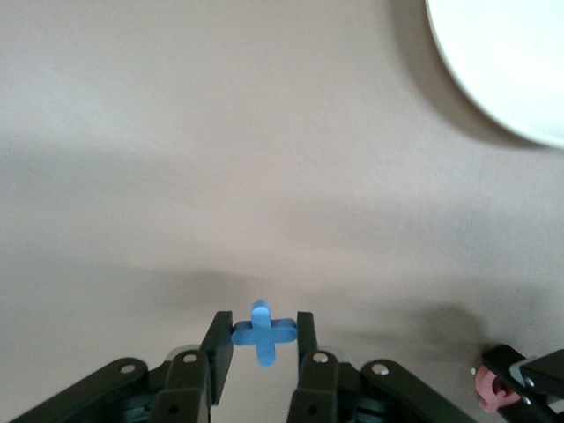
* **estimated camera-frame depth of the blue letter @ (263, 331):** 150 millimeters
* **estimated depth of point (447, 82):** 212 millimeters
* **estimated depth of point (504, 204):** 224 millimeters
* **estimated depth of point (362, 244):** 222 millimeters
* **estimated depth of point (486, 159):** 219 millimeters
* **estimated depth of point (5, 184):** 205 millimeters
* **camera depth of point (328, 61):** 206 millimeters
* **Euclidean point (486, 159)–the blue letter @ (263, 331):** 179 millimeters
